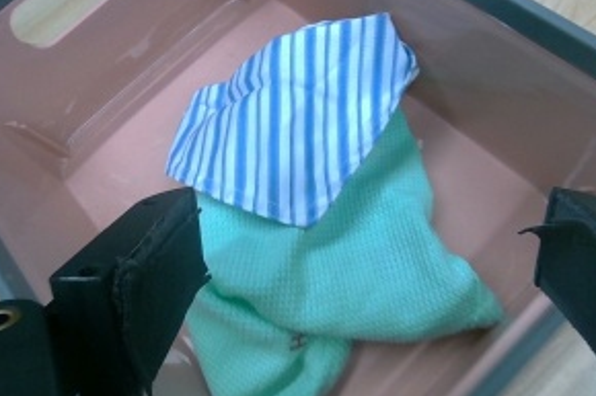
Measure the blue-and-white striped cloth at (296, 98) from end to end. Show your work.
Real size ~ 9.9 cm
Edge pixels: (233, 204), (345, 18)
Apparent size = sqrt((345 - 233)**2 + (204 - 18)**2) = 217 px
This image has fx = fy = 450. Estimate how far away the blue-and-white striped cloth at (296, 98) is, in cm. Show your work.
Distance from the camera = focal length * real size / apparent size = 450 * 9.9 / 217 = 20.5 cm
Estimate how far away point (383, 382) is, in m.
0.198
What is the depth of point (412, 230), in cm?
18.6
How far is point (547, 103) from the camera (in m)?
0.179
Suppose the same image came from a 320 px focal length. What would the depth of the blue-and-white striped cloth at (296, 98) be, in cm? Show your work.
Distance from the camera = focal length * real size / apparent size = 320 * 9.9 / 217 = 14.6 cm
